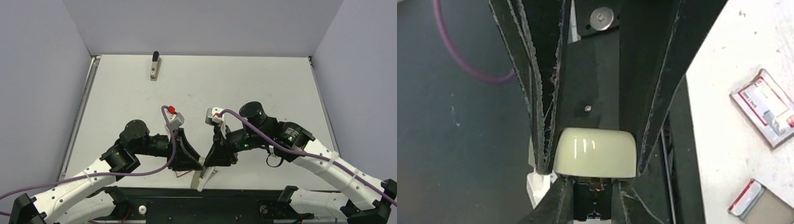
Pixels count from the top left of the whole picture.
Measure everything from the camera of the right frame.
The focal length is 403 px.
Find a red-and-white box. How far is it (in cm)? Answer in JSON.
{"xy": [769, 107], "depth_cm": 37.0}
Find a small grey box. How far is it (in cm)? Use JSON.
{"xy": [773, 215], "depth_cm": 36.0}
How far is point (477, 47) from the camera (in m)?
0.550
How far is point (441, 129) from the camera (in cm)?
55.0
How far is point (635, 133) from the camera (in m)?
0.150
